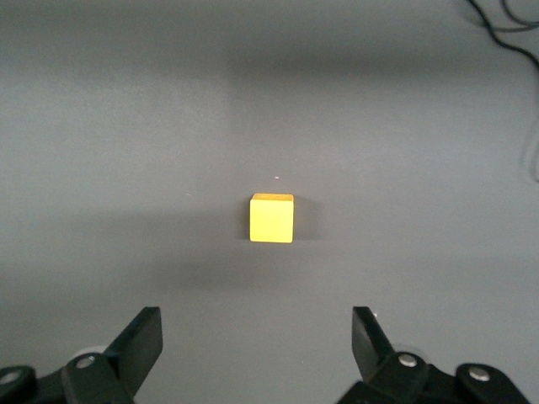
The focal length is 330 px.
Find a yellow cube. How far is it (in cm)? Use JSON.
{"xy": [272, 209], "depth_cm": 37.9}
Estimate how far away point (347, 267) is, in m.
0.44
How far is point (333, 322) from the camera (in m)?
0.45
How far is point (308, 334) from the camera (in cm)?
45.8
